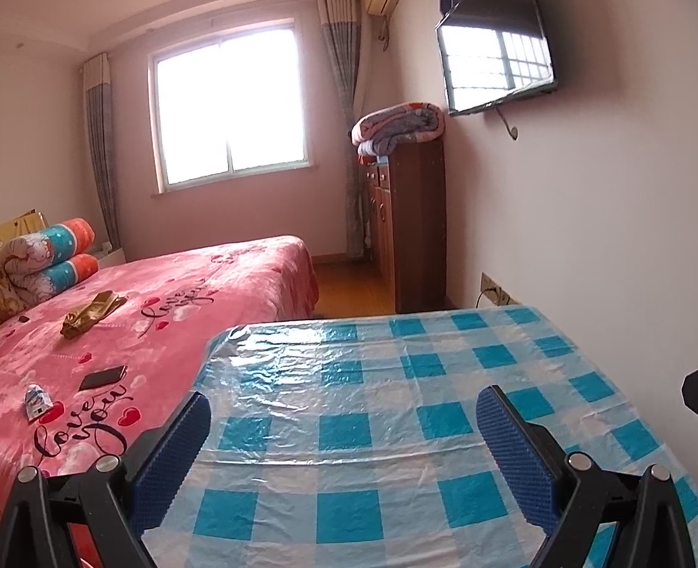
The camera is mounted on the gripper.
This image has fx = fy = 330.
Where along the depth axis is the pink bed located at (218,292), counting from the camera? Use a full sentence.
The distance between the lens and the pink bed located at (218,292) is 105 centimeters.
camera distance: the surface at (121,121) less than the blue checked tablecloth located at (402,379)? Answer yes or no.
No
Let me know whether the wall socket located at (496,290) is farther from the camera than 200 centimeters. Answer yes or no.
No
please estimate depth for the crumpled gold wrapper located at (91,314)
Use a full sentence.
The crumpled gold wrapper located at (91,314) lies at roughly 96 centimeters from the camera.
